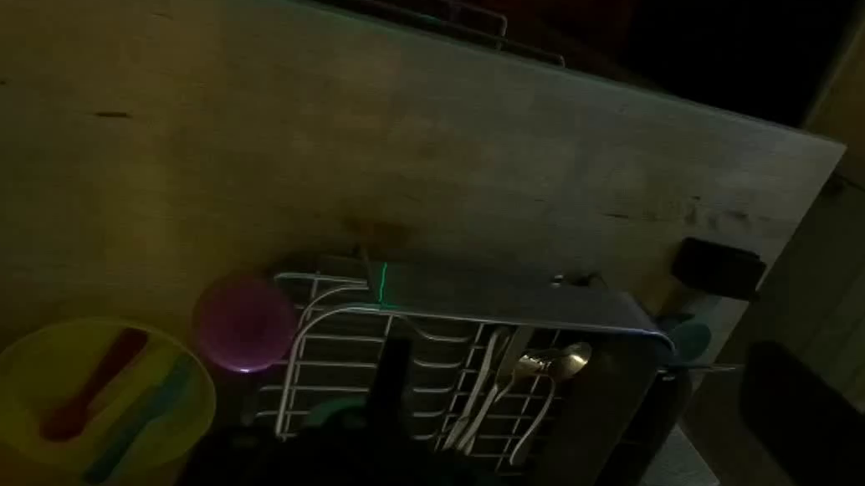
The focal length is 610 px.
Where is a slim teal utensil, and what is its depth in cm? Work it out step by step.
Location: (166, 394)
Opposite edges: (85, 480), (193, 361)
Size in the image = √((193 − 85)² + (480 − 361)²) = 161 px
Real size ≈ 16.0 cm
Depth = focal length × real size ÷ size in the image = 610 × 16.0 ÷ 161 = 60.6 cm
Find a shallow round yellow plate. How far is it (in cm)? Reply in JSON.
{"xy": [43, 367], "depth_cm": 53.5}
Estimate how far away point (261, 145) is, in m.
0.481
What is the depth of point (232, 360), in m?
0.405
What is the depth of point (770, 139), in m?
0.601
